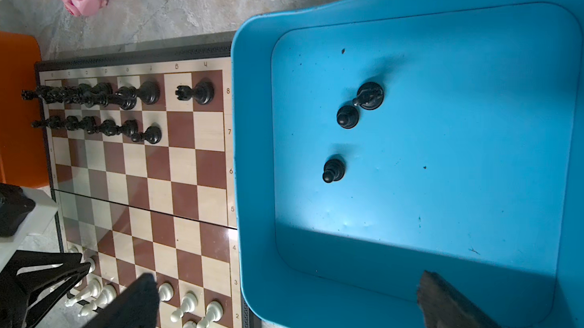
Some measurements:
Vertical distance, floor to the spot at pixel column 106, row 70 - 1.6 centimeters.
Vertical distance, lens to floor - 19.9 centimeters.
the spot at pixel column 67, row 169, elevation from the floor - 1.6 centimeters.
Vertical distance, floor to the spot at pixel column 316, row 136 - 0.0 centimeters.
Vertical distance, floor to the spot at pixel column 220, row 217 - 1.7 centimeters.
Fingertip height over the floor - 12.0 centimeters.
